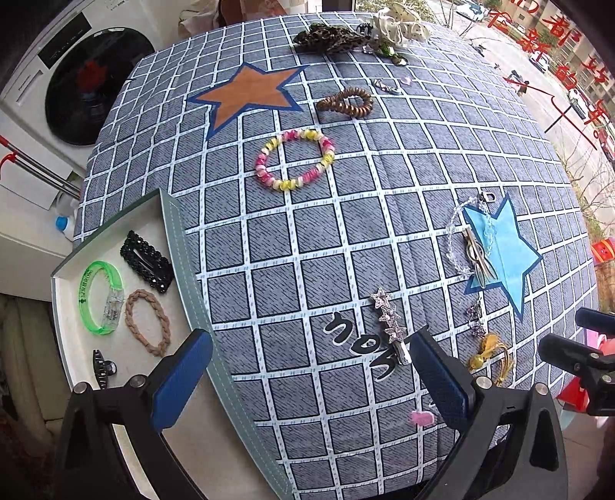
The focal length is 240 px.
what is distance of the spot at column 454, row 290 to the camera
The camera is 176 millimeters from the spot at column 454, row 290.
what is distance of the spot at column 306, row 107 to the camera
The camera is 219 millimeters from the spot at column 306, row 107.
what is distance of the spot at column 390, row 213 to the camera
The camera is 190 millimeters from the spot at column 390, row 213.
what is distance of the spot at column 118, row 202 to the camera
The camera is 210 millimeters from the spot at column 118, row 202.
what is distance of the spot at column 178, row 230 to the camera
The camera is 179 millimeters from the spot at column 178, row 230.
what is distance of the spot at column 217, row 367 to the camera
The camera is 150 millimeters from the spot at column 217, row 367.
